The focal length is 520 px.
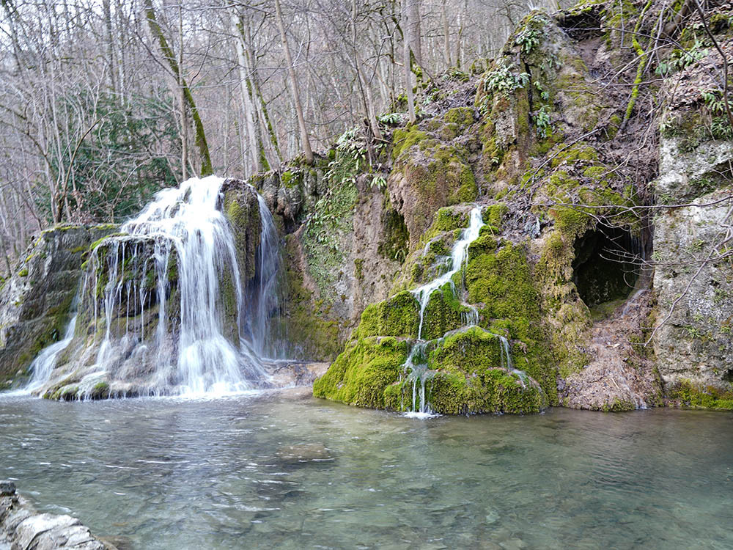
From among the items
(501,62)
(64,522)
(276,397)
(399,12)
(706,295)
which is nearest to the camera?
(64,522)

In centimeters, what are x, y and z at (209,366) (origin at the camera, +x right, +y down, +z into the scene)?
(-315, 183, 1034)

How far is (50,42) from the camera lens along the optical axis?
14852mm

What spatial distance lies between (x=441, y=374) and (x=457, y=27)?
19.4m

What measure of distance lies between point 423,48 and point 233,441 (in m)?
22.7

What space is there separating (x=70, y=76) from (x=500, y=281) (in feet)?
51.5

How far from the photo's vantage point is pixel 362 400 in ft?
25.1

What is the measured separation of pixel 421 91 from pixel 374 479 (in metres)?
12.9

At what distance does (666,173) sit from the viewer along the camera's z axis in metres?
8.01

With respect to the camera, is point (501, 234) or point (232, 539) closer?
point (232, 539)

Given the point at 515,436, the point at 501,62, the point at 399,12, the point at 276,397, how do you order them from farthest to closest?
1. the point at 399,12
2. the point at 501,62
3. the point at 276,397
4. the point at 515,436

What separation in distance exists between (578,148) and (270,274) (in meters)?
7.84

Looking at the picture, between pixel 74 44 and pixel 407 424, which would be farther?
pixel 74 44

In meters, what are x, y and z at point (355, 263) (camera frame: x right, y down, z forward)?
(-0.28, -0.28, 12.65)

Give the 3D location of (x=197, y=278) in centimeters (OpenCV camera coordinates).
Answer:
(-372, 7, 1137)

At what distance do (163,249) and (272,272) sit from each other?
301 cm

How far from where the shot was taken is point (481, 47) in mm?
23328

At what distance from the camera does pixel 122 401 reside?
8797 millimetres

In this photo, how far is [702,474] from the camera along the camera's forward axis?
14.6ft

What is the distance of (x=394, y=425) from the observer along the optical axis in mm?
6449

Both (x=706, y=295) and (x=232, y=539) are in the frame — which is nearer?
(x=232, y=539)

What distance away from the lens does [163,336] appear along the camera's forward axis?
1060 cm

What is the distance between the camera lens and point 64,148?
1630cm
